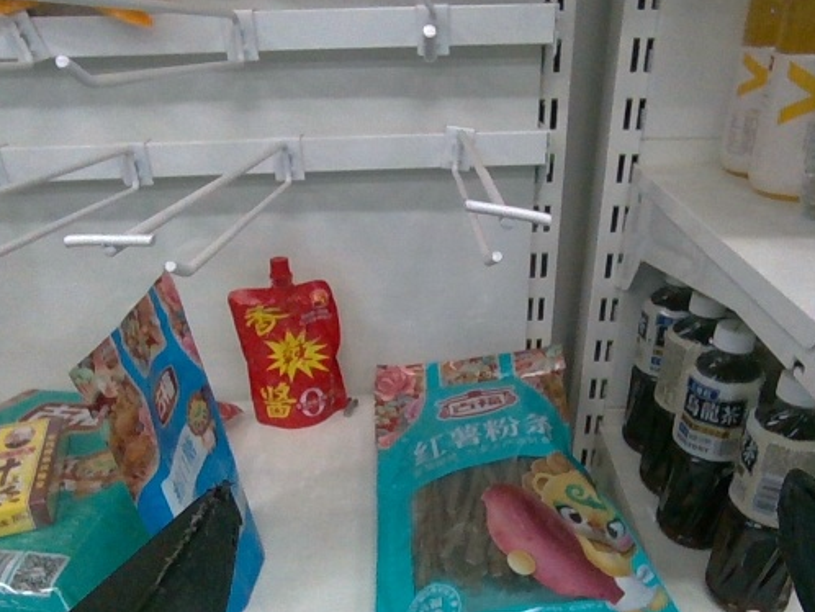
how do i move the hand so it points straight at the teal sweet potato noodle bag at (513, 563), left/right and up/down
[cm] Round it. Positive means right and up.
4, -27
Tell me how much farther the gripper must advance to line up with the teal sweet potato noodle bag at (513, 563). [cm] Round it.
24
